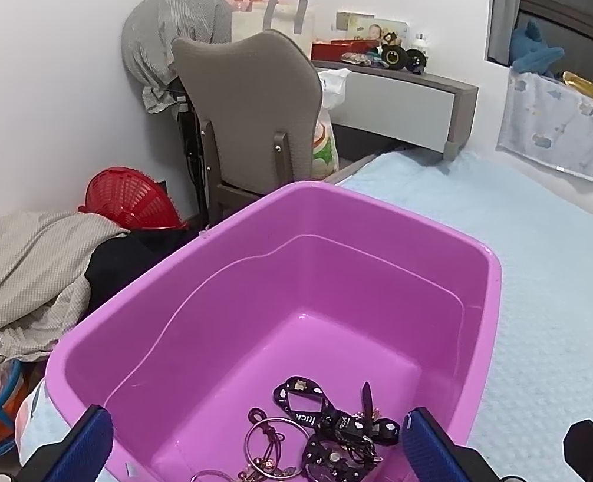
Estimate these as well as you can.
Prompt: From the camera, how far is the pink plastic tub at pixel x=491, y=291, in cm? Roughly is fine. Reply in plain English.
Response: Roughly 28 cm.

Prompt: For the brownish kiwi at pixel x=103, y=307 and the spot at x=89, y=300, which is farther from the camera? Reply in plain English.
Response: No brownish kiwi in view, so I can't say.

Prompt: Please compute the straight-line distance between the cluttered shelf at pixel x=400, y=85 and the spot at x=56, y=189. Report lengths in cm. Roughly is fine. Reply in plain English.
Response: Around 111 cm, point to point.

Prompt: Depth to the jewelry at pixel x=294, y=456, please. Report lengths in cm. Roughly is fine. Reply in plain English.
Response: Its depth is about 32 cm.

